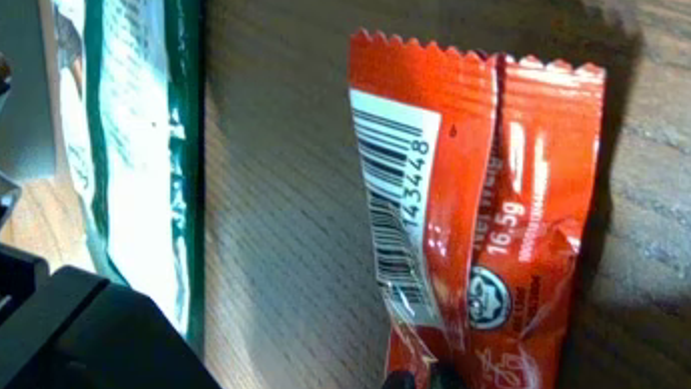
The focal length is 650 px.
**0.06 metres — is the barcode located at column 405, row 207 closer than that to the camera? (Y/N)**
N

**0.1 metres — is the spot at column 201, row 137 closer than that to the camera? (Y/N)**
N

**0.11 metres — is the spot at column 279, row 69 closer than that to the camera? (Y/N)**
N

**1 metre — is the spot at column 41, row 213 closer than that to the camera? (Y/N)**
Y

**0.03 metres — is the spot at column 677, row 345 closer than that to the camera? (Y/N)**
N

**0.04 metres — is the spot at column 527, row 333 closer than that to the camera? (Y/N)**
N

